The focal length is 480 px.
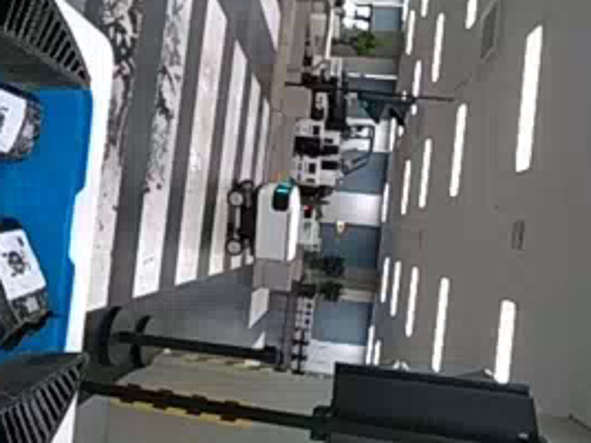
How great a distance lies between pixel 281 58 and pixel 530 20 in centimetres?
323.6

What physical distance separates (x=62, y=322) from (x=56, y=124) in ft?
0.733

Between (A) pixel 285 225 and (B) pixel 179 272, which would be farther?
(A) pixel 285 225

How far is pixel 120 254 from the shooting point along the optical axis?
8.162 ft

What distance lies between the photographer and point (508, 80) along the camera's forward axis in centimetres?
510.9

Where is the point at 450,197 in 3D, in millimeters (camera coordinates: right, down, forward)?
(2157, -340, 6845)

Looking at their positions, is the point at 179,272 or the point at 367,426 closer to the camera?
the point at 367,426

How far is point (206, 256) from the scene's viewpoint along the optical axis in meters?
4.173

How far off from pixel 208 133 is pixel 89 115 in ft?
11.065

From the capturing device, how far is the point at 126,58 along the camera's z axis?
2.317 m

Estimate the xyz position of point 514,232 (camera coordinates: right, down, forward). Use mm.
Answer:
(1961, 99, 4430)

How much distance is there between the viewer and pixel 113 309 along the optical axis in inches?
97.69

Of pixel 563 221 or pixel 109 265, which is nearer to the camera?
pixel 109 265

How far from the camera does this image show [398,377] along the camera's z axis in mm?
1815

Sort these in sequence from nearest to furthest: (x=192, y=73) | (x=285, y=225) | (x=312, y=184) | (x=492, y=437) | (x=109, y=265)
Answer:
(x=492, y=437), (x=109, y=265), (x=192, y=73), (x=285, y=225), (x=312, y=184)

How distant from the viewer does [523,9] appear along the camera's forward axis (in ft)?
16.324

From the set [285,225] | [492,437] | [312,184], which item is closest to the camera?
[492,437]

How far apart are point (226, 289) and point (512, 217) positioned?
2.912 m

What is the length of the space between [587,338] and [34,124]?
3.382m

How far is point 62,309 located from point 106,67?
0.385 meters

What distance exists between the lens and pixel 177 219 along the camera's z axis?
3322 mm

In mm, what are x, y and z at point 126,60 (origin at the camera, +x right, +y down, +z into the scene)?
(-844, -806, 2321)

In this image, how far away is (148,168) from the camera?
2736mm
